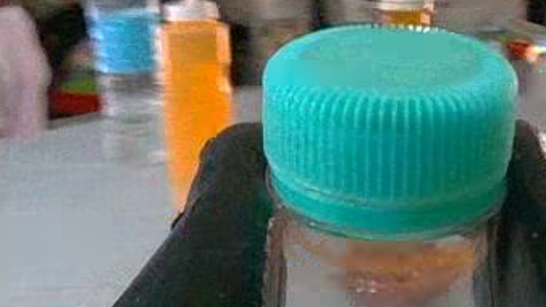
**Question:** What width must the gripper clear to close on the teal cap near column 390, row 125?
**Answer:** 2.8cm

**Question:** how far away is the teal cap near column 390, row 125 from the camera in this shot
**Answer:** 6.4cm

